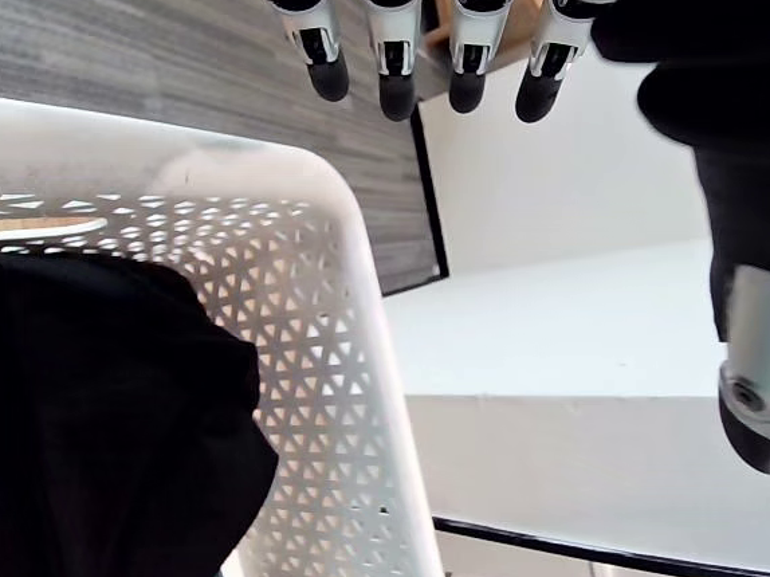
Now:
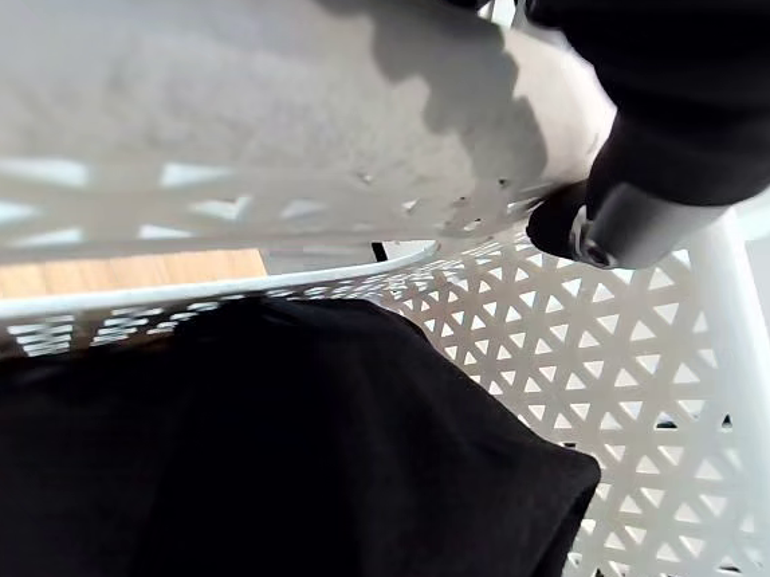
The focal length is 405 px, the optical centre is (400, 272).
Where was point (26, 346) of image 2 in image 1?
out of view
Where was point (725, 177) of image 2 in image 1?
on the gripper
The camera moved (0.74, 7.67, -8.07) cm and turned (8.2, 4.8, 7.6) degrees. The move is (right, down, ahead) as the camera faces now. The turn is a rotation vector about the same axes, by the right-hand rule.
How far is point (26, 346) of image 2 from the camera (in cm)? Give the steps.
Same point in image 1: out of view, so can't triangulate
Depth by eye ≈ 12.3 cm
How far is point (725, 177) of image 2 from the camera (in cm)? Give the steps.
Same point in image 1: it moves with the camera, so can't triangulate
Depth by eye ≈ 7.5 cm
